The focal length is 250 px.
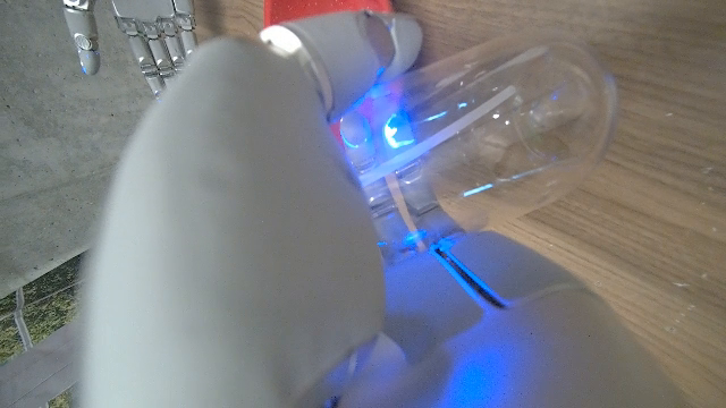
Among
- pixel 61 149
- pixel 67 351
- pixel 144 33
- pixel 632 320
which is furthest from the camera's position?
pixel 61 149

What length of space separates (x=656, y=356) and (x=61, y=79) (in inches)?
42.80

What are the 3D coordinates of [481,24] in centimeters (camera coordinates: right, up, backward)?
(8.6, 11.8, -17.6)

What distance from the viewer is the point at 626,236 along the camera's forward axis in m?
0.173

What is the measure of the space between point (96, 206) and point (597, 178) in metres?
1.104

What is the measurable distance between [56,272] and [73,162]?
0.295 metres

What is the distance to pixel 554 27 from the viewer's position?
15.3 cm

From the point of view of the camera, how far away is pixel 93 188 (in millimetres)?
733

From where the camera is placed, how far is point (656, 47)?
0.131 metres

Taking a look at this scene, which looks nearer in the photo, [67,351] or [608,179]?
[608,179]

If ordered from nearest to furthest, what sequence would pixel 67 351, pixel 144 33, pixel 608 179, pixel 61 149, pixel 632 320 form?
pixel 608 179, pixel 632 320, pixel 144 33, pixel 67 351, pixel 61 149

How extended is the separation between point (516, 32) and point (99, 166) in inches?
39.50

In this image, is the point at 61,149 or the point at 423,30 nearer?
the point at 423,30

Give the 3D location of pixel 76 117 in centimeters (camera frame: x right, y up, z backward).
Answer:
(-71.6, 21.7, -64.8)

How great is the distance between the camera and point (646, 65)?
136 millimetres

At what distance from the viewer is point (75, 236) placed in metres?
0.748

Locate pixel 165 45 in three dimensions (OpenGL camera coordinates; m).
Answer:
(-0.252, 0.197, -0.332)

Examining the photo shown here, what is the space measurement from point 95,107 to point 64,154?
0.139 m

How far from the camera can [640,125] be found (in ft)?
0.482

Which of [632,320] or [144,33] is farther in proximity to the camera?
[144,33]

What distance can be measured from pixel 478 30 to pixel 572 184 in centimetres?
11.8

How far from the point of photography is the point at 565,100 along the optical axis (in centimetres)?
15.5

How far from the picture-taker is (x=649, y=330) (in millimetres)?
187
